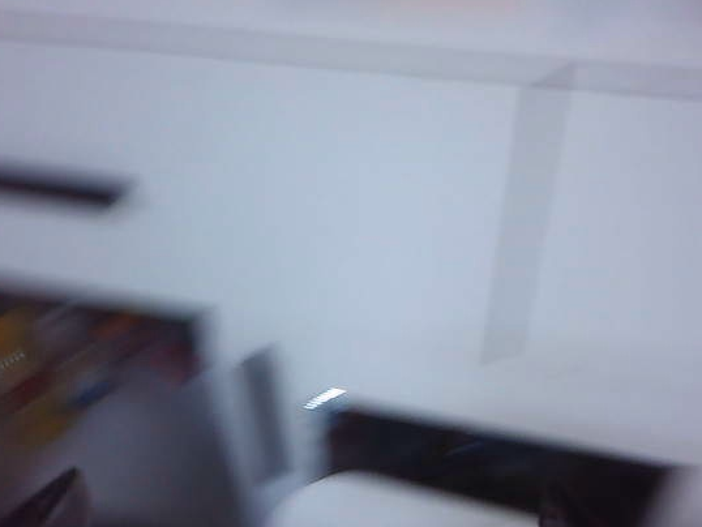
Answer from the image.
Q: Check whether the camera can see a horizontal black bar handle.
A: Yes.
